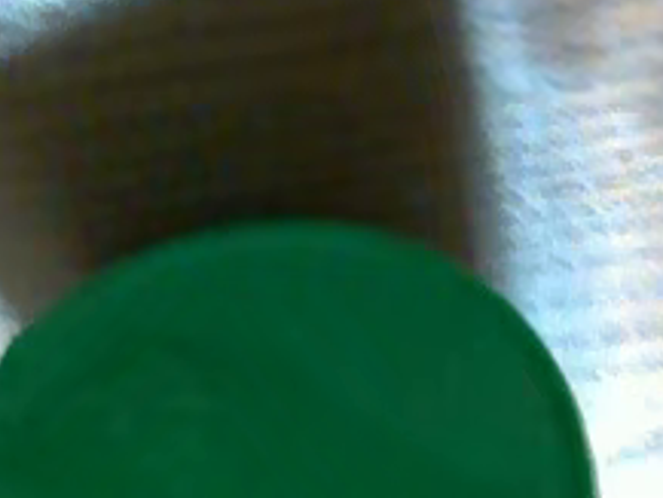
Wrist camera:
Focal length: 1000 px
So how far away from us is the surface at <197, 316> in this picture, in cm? Roughly 9.2cm from the viewpoint.
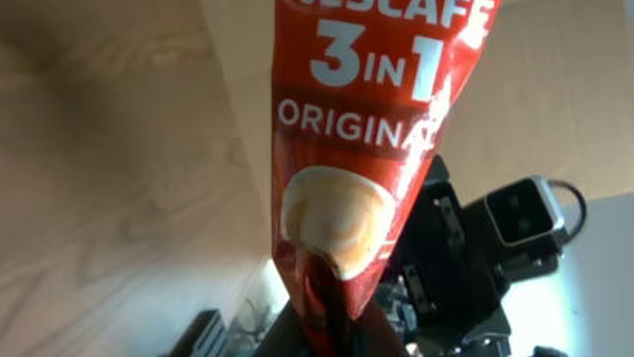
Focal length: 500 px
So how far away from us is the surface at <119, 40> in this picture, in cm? Roughly 71.5cm from the viewpoint.
